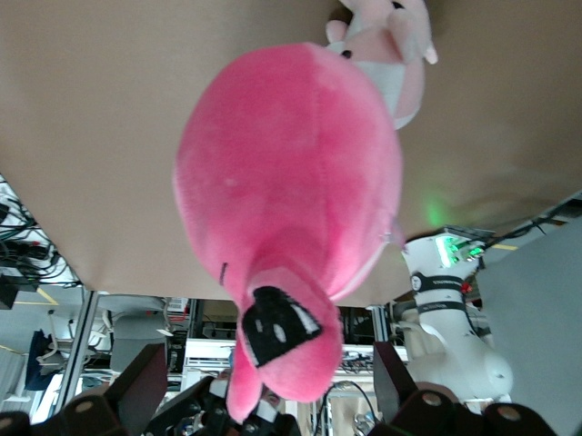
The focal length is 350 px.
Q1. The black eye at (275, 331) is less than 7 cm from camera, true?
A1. no

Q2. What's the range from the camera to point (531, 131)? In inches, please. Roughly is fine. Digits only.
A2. 24

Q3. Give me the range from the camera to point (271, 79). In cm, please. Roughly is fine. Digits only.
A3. 21

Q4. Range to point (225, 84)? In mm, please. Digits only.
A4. 221

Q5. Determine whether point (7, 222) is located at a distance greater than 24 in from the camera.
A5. yes

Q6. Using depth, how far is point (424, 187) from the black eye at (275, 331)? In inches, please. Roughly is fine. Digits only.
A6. 26

